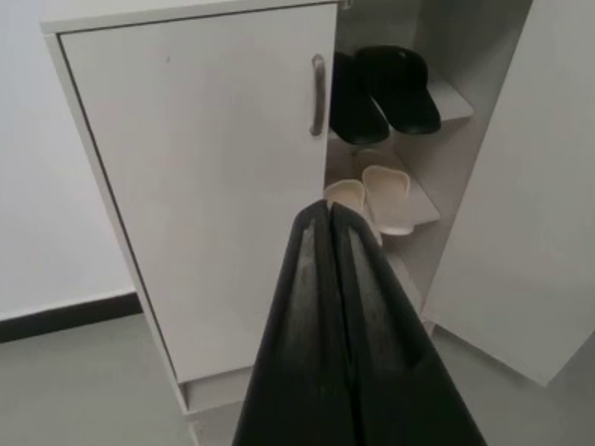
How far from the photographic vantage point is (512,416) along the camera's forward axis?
102.1 cm

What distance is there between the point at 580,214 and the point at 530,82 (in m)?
0.19

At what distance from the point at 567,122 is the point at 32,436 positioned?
105.5cm

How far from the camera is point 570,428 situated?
1.01 m

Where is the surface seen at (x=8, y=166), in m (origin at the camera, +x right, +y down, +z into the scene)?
(-0.473, -0.092, 0.800)

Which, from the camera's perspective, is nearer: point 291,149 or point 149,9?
point 149,9

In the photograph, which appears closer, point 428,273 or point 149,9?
point 149,9

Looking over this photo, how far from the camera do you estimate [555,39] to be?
0.56 m

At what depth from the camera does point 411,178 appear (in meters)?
0.94

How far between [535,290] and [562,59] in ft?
1.18

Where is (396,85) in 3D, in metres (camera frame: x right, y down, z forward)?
(0.144, -0.201, 0.733)

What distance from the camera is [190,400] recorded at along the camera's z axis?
0.97 meters

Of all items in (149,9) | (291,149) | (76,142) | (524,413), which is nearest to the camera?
(149,9)

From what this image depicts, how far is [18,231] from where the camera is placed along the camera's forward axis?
2.919ft

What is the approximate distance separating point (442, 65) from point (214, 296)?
497 mm

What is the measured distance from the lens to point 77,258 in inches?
38.32

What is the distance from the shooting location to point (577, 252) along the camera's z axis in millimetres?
691

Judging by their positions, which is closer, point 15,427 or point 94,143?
point 94,143

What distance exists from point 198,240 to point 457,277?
1.546ft

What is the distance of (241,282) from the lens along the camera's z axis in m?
0.71

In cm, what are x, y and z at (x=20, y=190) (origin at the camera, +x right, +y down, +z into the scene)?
(-47.4, -5.5, 83.6)

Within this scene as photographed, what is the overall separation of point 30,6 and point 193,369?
59.0 centimetres

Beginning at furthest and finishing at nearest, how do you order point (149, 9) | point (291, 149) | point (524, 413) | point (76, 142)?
point (524, 413) > point (76, 142) > point (291, 149) > point (149, 9)
